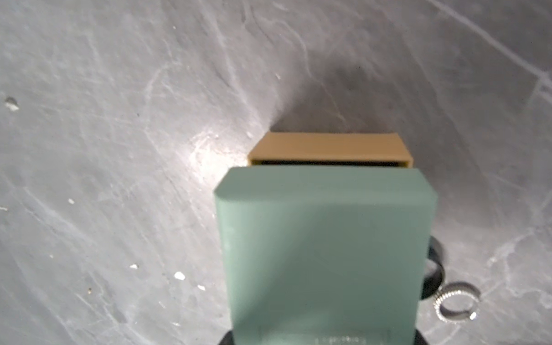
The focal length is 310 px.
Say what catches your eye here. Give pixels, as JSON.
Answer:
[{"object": "beaded silvery ring", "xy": [453, 287]}, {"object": "mint-green lid", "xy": [321, 256]}]

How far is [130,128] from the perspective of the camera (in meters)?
0.127

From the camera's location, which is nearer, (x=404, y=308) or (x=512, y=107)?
(x=404, y=308)

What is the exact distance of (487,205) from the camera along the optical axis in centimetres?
10.9

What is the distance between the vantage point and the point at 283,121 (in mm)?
113

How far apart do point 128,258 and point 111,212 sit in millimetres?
23

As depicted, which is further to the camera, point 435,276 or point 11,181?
point 11,181

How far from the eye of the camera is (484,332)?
5.17 inches

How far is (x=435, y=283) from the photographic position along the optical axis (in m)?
0.125

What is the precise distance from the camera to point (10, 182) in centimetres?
14.8

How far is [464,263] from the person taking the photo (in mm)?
120

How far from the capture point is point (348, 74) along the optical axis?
0.102 m

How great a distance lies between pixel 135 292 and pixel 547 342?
0.196m

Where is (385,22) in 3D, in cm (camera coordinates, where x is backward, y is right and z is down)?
(-9.4, 3.5, -4.4)

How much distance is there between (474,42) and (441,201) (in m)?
0.053

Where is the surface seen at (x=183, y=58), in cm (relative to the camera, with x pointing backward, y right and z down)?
(-11.2, -3.1, -3.7)

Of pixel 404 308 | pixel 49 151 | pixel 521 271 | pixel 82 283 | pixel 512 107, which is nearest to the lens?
pixel 404 308

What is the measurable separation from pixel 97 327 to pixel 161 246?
0.069 m
